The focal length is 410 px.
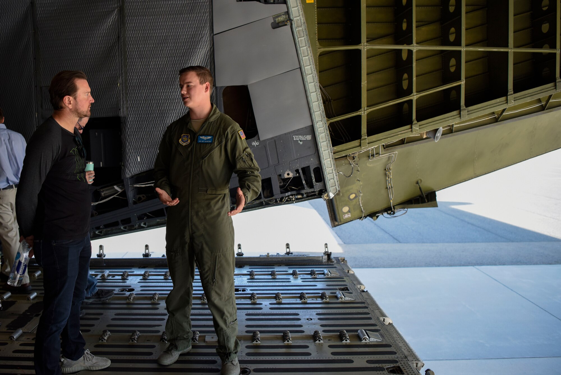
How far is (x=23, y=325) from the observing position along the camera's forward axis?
3.39 m

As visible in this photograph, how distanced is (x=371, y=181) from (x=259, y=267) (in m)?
1.93

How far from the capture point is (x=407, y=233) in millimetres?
9789

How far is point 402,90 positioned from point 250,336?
3687 millimetres

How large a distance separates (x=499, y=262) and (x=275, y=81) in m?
6.03

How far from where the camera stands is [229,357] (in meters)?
2.67

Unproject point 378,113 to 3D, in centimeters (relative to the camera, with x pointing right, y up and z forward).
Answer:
(131, 99, 546)

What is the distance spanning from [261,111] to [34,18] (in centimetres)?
251

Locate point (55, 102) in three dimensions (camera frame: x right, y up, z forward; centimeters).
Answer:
(-128, 49, 232)

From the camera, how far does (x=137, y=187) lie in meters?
4.40

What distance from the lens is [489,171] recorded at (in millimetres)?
5914

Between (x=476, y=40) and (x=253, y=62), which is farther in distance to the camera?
(x=476, y=40)

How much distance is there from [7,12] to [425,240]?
8.44m

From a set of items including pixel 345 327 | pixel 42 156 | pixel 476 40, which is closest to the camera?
pixel 42 156

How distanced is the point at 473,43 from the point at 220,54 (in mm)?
3474

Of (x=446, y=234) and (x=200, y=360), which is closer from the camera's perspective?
(x=200, y=360)

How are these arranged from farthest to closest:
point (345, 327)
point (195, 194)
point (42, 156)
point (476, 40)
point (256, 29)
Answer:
1. point (476, 40)
2. point (256, 29)
3. point (345, 327)
4. point (195, 194)
5. point (42, 156)

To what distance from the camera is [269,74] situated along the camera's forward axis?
4148mm

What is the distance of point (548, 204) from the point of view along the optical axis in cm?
1111

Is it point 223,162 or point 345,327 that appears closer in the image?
point 223,162

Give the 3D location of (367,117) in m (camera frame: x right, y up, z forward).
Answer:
(1.17, 0.94, 5.45)

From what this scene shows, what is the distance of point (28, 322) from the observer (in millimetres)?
3455

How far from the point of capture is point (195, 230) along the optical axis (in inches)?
102
